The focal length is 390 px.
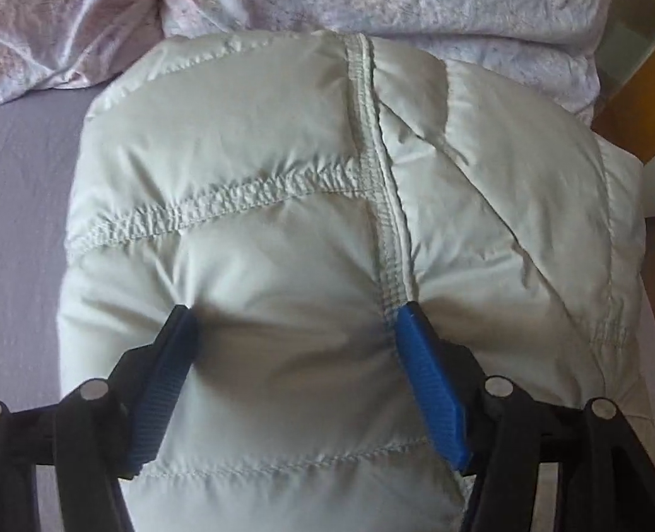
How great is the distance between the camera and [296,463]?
0.346 ft

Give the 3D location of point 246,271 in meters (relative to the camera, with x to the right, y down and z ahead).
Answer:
(-0.025, 0.002, 0.118)

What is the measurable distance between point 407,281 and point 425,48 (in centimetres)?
34.3

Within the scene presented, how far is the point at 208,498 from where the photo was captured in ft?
0.335

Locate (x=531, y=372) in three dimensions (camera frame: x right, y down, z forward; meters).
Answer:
(0.067, 0.036, 0.112)

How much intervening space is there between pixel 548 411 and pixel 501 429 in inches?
0.75

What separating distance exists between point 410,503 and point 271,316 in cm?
7.5

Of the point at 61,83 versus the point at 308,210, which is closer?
the point at 308,210

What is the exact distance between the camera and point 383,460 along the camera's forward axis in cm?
10.7

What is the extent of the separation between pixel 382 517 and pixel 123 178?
14.6cm

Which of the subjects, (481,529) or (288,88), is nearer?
(481,529)

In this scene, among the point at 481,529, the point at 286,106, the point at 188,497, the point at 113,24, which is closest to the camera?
the point at 481,529

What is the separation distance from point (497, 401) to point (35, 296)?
27.7cm

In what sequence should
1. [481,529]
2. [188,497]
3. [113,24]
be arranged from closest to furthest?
[481,529] < [188,497] < [113,24]

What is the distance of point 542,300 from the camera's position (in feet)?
0.383

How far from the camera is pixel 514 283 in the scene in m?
0.118

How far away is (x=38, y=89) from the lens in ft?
0.890

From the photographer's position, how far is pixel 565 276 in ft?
0.397

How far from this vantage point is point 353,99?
0.132m

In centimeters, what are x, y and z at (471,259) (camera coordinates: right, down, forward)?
(4.7, -0.1, 12.1)

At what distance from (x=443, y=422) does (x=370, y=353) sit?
4.0cm

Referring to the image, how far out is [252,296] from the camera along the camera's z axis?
0.386 ft

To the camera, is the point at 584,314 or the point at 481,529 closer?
the point at 481,529
